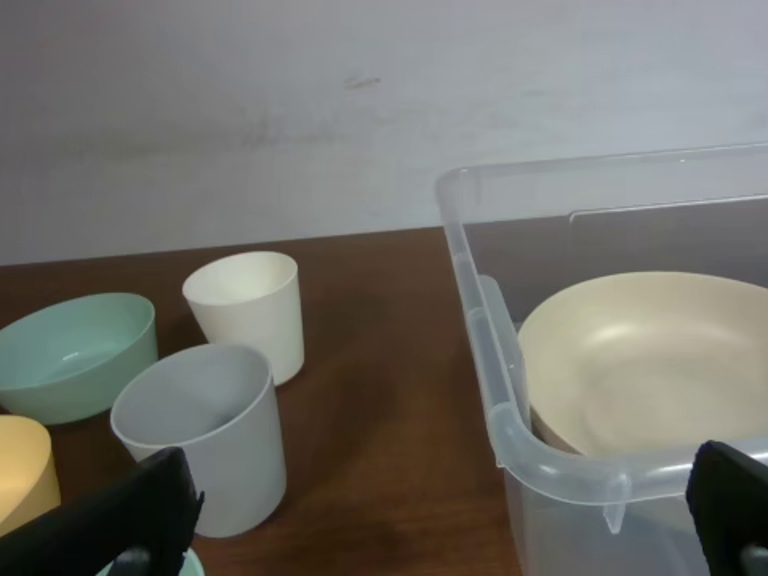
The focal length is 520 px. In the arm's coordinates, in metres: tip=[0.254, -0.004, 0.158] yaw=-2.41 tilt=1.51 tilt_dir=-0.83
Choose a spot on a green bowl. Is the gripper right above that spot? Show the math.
Green bowl: at (56, 362)
Going straight down, the gripper lands: below the image
Error right in the image ≈ -0.324 m
Error up in the image ≈ 0.260 m
Image right, in the arm's axes = (cos(yaw), sin(yaw)) = (cos(-2.41), sin(-2.41)) = (-0.744, -0.668)
Image up, in the arm's axes = (-sin(yaw), cos(yaw)) = (0.668, -0.744)
Move = error right · image right + error up · image up = -0.324 · (-0.744, -0.668) + 0.260 · (0.668, -0.744) = (0.415, 0.023) m
Target = tip + move = (0.254, -0.004) + (0.415, 0.023) = (0.669, 0.019) m
Distance to move = √(0.415² + 0.023²) = 0.416 m
Lined up (within 0.02 m)? 0.416 ≥ 0.02, so no
